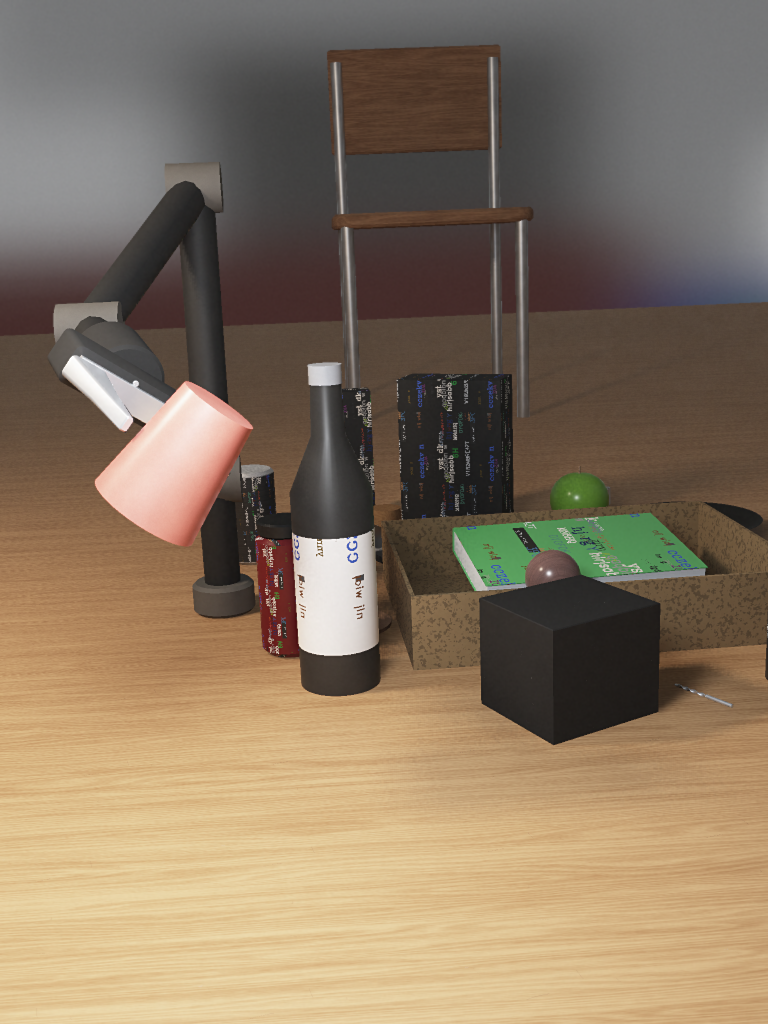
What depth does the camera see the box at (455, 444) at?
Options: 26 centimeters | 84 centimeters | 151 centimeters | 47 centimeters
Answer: 151 centimeters
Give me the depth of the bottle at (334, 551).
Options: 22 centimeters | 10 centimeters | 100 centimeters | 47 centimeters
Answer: 100 centimeters
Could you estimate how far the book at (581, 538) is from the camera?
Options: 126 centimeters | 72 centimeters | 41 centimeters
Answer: 126 centimeters
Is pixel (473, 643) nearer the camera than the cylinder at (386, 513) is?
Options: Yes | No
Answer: Yes
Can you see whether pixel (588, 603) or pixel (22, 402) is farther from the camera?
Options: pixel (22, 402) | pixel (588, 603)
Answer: pixel (22, 402)
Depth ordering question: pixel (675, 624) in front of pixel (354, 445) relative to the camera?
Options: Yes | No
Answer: Yes
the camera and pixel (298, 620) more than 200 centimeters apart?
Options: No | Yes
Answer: No
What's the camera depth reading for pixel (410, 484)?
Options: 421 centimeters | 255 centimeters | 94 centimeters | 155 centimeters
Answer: 155 centimeters
